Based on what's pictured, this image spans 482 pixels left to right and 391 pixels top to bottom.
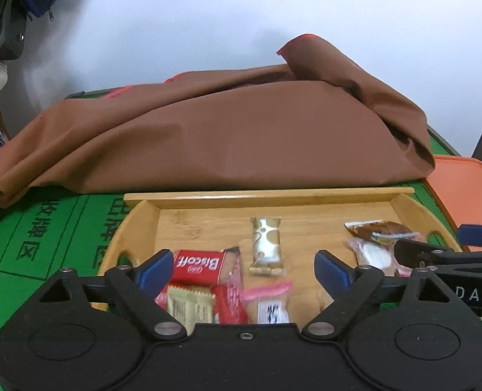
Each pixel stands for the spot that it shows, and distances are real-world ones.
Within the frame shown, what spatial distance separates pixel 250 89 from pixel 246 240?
0.231m

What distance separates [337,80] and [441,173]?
0.272m

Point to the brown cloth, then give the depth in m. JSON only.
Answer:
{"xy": [230, 130], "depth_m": 0.331}

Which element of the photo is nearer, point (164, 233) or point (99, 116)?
point (164, 233)

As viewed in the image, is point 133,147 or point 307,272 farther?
point 133,147

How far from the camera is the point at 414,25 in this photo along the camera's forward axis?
61.0 cm

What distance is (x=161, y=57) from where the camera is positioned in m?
0.688

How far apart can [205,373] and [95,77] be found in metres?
0.908

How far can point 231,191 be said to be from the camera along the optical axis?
0.296 m

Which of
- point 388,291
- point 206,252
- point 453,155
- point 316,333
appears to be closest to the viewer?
point 316,333

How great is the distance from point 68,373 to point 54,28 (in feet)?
3.148

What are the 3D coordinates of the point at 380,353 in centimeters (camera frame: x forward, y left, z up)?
(4.6, -3.2, -3.7)

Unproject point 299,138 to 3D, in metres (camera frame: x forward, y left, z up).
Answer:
(0.349, -0.081, 0.078)

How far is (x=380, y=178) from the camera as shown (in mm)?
336

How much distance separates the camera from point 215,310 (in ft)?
0.643

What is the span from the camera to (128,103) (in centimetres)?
32.5

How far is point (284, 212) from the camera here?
29.6 cm

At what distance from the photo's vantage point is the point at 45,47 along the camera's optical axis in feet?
1.918
